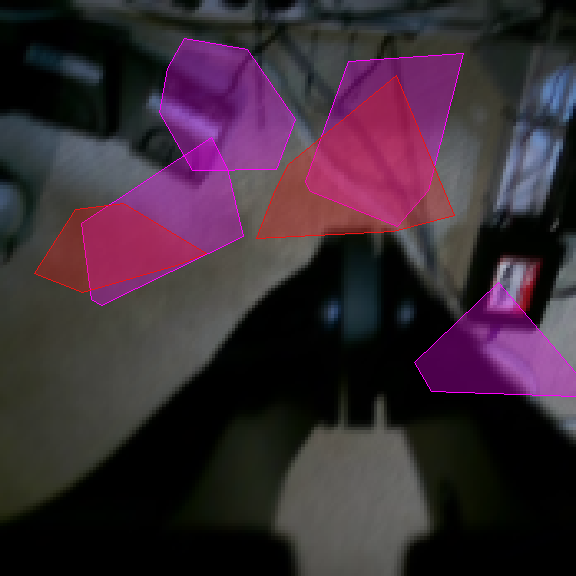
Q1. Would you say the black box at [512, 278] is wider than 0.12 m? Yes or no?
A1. no

